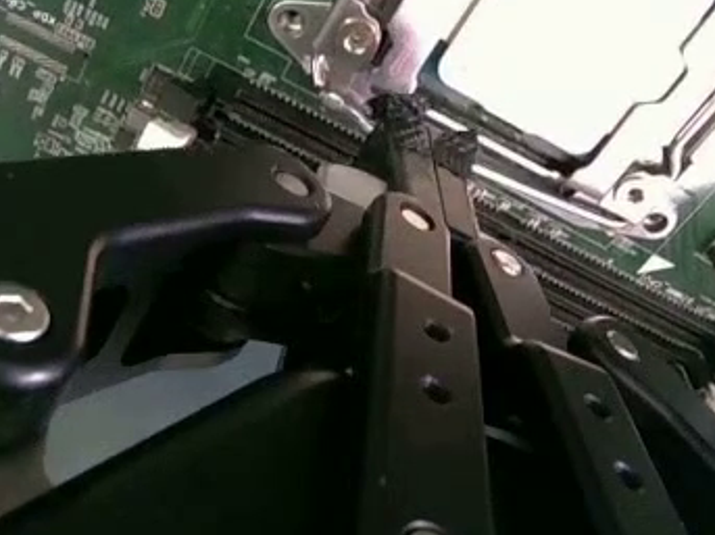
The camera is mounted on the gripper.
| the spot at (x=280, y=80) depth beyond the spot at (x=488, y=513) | 10.0 cm |
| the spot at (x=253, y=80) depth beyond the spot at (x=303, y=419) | 9.0 cm |
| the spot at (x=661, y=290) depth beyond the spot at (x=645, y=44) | 4.4 cm |
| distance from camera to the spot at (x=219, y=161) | 10.9 cm |
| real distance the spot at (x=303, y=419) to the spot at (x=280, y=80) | 10.5 cm |
